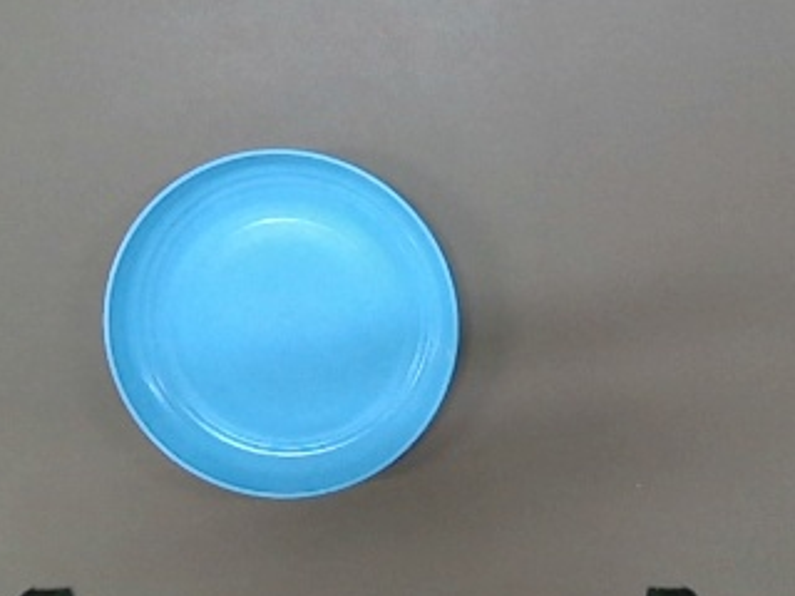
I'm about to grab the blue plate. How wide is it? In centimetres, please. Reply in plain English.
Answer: Measured across, the blue plate comes to 20 centimeters.
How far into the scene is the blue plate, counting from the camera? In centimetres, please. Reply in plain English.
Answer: From where the picture was taken, the blue plate is about 55 centimeters away.
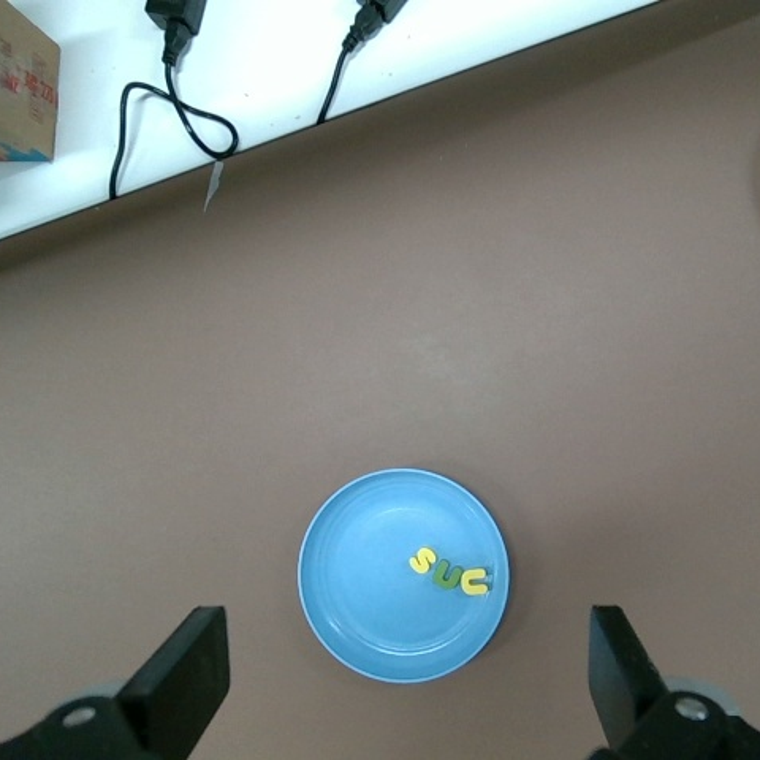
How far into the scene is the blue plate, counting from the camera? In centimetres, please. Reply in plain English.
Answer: From where the picture was taken, the blue plate is about 58 centimeters away.
